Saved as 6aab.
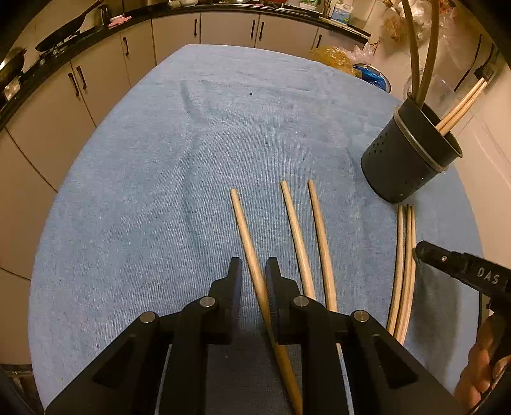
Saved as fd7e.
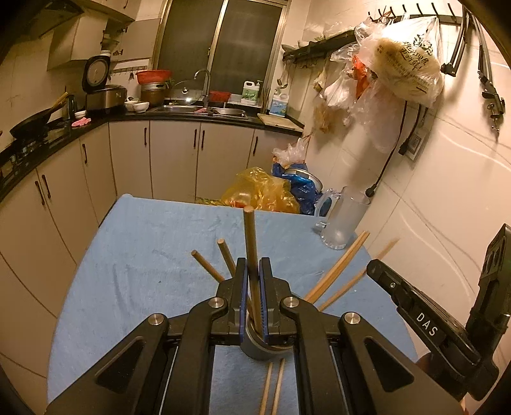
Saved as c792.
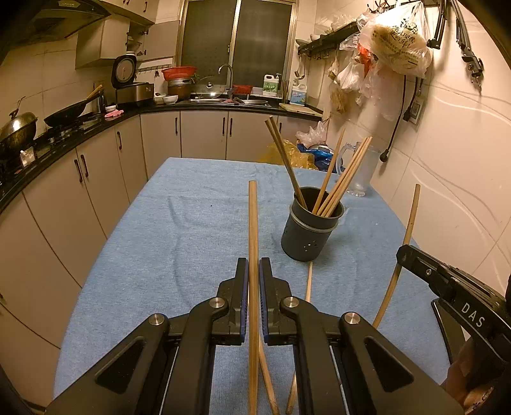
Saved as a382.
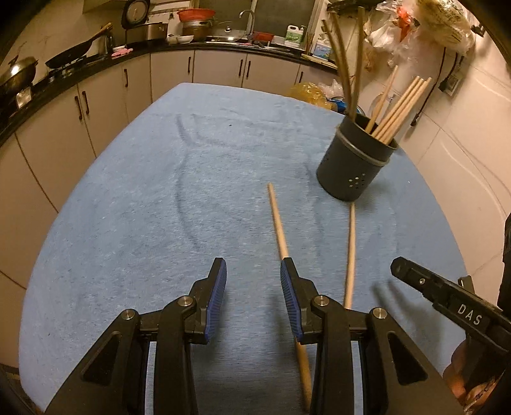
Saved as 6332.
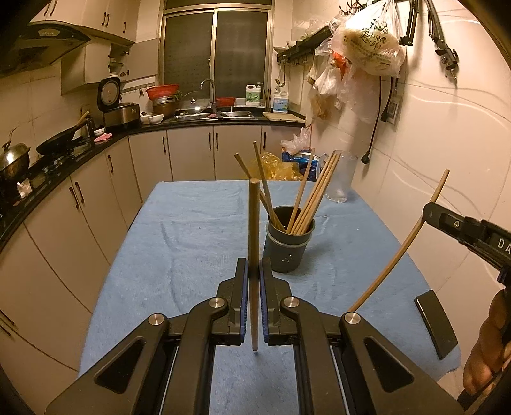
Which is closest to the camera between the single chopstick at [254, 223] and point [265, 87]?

The single chopstick at [254, 223]

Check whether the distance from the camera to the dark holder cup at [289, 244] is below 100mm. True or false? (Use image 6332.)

False

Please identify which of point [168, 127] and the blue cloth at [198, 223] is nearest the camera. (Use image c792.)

The blue cloth at [198, 223]

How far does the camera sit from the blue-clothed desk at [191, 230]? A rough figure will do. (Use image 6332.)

About 437mm

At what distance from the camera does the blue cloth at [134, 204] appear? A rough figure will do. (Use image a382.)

About 181mm

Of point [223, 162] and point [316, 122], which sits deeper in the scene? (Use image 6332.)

Point [223, 162]

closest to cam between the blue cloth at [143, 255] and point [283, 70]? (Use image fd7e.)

The blue cloth at [143, 255]

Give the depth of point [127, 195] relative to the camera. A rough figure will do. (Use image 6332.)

About 1344mm

